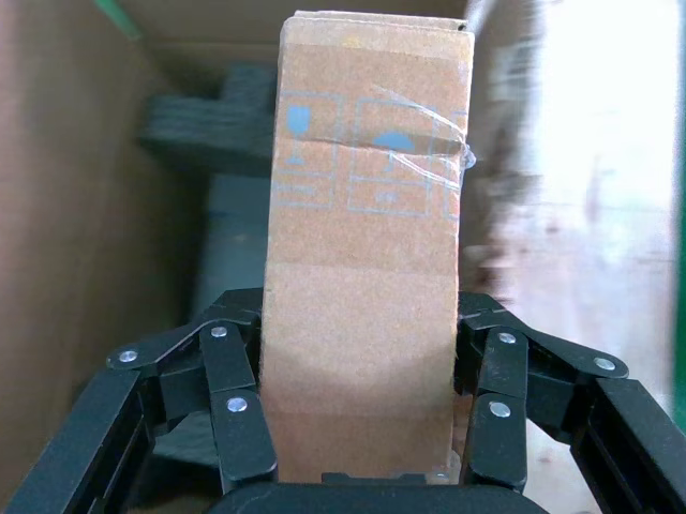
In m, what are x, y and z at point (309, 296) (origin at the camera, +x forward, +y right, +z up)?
(0.121, -0.009, -0.010)

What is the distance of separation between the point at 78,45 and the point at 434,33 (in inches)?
11.84

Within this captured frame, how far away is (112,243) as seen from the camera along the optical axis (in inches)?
15.41

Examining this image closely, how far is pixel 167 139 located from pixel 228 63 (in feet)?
0.281

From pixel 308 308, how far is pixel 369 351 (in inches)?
0.76

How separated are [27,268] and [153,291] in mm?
159

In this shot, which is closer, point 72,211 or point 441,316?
point 441,316

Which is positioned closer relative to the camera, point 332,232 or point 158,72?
point 332,232

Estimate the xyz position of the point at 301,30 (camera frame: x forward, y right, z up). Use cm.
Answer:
(12.3, -1.1, 5.9)

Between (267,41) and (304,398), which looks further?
(267,41)

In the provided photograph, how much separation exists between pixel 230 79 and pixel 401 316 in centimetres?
34.4

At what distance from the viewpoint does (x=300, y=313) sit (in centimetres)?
12.1

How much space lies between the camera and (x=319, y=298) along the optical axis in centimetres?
12.1

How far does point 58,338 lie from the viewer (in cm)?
34.3

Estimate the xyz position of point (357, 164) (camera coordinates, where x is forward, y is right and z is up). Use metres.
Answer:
(0.123, 0.004, 0.024)

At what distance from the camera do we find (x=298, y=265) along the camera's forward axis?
0.398ft

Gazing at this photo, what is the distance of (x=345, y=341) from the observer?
0.121 metres

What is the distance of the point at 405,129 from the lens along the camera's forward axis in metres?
0.123

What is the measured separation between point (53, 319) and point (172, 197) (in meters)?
0.175

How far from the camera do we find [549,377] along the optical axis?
0.112m

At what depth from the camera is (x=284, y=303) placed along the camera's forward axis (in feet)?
0.396
